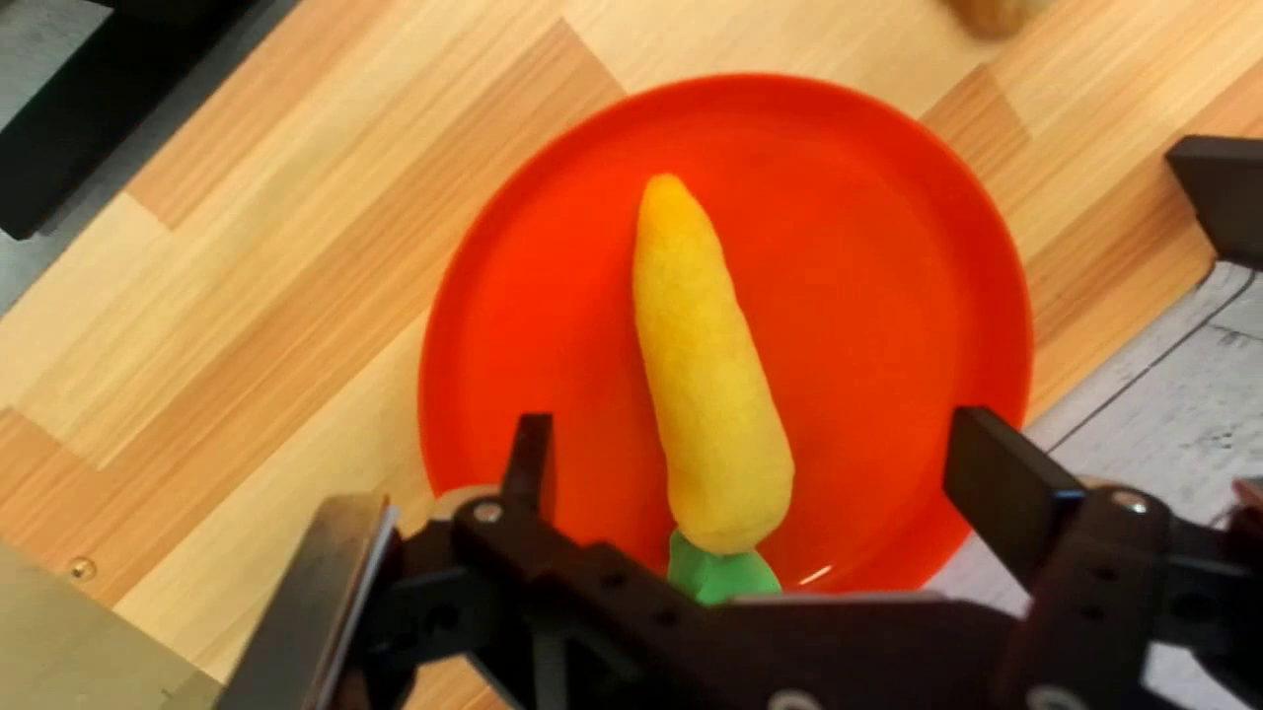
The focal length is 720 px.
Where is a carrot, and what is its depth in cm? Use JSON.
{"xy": [710, 365], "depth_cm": 19.9}
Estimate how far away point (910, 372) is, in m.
0.239
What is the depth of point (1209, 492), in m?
0.198
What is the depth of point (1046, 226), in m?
0.232
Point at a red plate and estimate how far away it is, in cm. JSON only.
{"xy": [869, 275], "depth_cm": 22.7}
